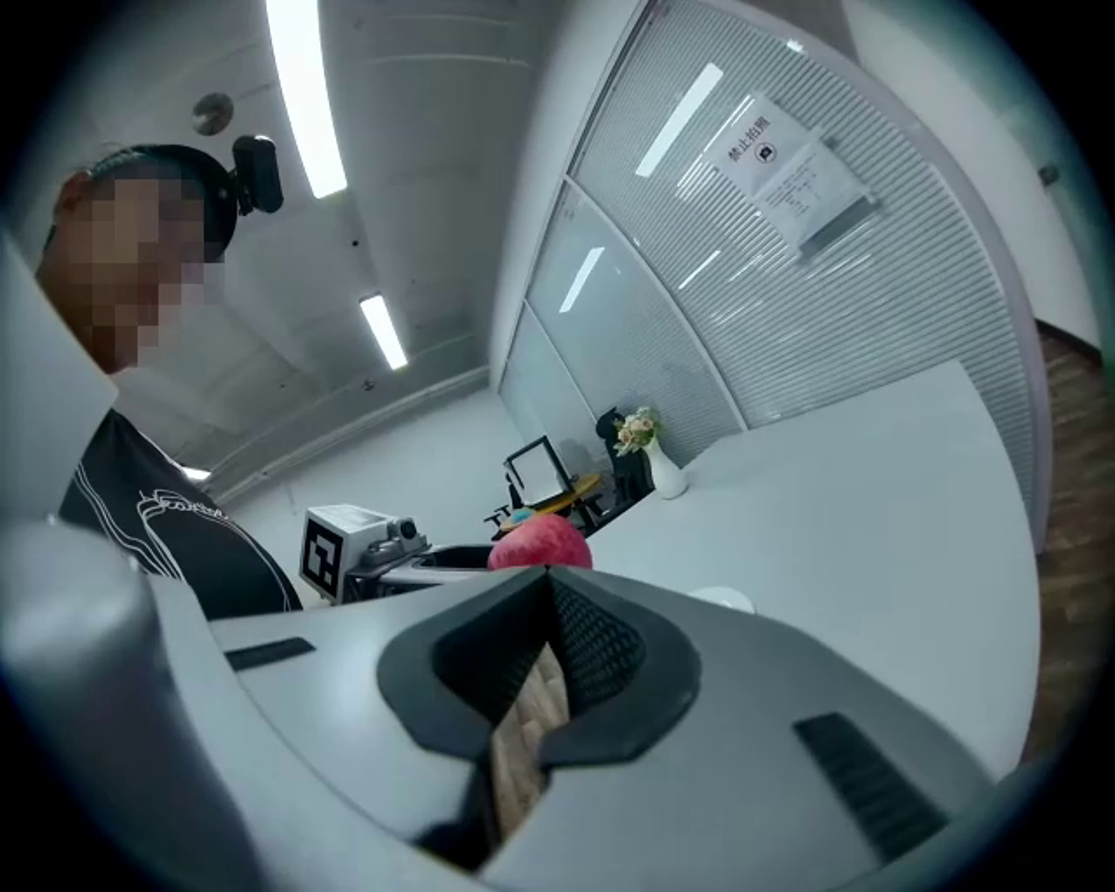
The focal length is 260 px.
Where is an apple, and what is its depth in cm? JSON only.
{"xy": [537, 546], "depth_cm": 16.4}
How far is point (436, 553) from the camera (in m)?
0.223
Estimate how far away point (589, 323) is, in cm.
167.6
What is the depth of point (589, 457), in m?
2.500
